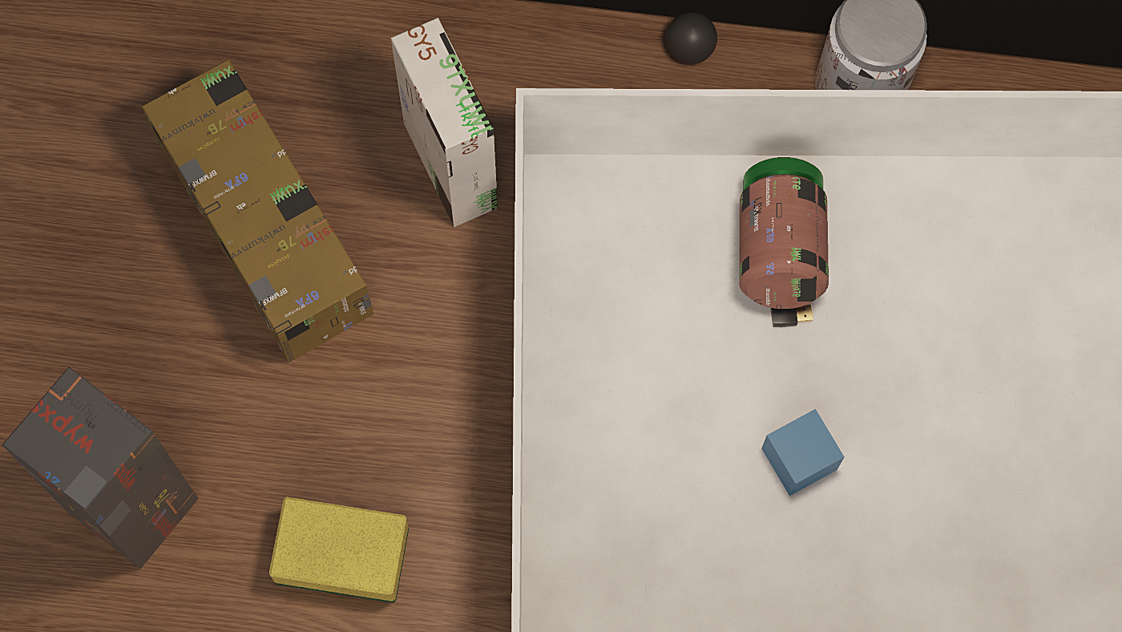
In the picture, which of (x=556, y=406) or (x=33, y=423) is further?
(x=556, y=406)

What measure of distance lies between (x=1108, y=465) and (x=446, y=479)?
1.594ft

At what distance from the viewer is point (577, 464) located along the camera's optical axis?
1.635 meters

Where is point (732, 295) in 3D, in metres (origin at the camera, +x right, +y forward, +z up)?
(0.128, 1.674, 0.015)

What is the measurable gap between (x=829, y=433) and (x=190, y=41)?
1.904 ft

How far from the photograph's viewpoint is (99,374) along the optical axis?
1.654m

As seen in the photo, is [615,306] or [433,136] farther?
[615,306]

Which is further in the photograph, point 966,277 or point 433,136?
point 966,277

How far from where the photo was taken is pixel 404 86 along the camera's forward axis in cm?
160.5

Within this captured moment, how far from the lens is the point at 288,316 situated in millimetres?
1592

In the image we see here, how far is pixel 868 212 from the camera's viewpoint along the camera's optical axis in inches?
66.69

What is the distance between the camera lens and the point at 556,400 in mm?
1649

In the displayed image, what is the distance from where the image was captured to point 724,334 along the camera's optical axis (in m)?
1.665

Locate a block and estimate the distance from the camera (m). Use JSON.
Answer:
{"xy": [802, 451], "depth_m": 1.597}

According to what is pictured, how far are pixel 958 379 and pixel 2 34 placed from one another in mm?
780

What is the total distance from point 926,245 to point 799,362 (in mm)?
135

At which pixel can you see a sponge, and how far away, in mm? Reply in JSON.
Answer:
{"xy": [339, 549], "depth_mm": 1581}

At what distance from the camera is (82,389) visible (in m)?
1.438

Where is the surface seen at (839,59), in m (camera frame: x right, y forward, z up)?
(0.203, 1.628, 0.187)
